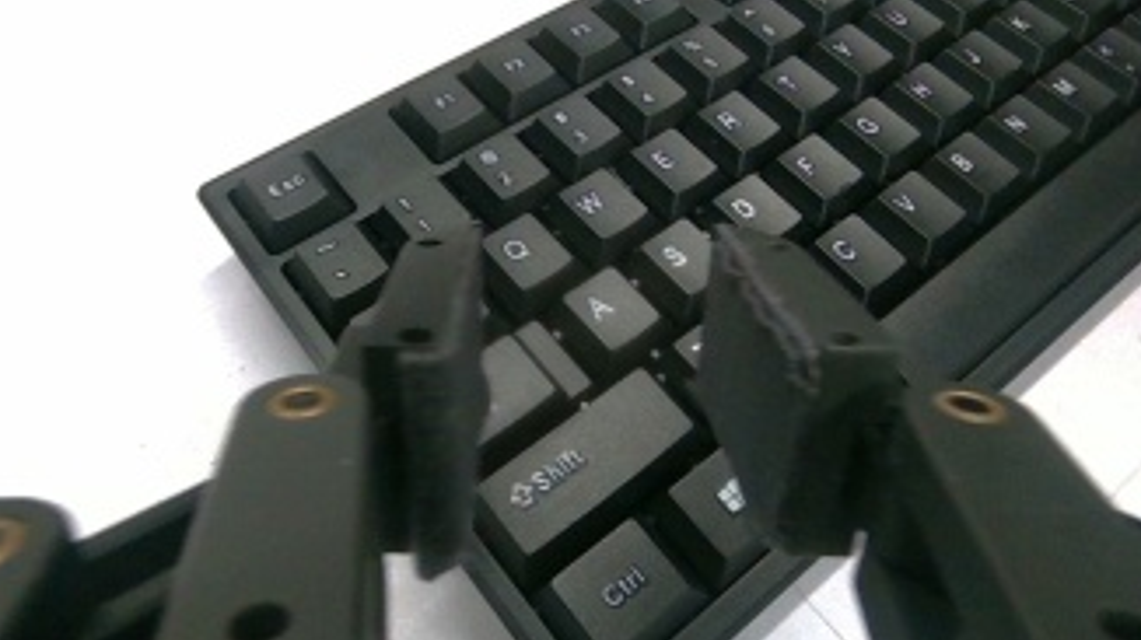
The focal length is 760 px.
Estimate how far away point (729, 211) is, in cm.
14.8
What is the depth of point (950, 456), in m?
0.062
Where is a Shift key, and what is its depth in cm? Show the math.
Position in the image: (561, 491)
Edges: (493, 547), (675, 405)
Apparent size = sqrt((675 - 493)**2 + (547 - 405)**2) = 231 px
True size ~ 3.8 cm
Distance = focal length * true size / apparent size = 760 * 3.8 / 231 = 12.5 cm
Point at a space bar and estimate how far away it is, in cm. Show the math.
Position in the image: (981, 299)
Edges: (1037, 194), (1091, 258)
Apparent size = sqrt((1091 - 1037)**2 + (258 - 194)**2) = 84 px
True size ~ 1.7 cm
Distance = focal length * true size / apparent size = 760 * 1.7 / 84 = 15.4 cm
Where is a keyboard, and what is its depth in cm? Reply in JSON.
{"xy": [960, 110], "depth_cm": 16.4}
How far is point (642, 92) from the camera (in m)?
0.162
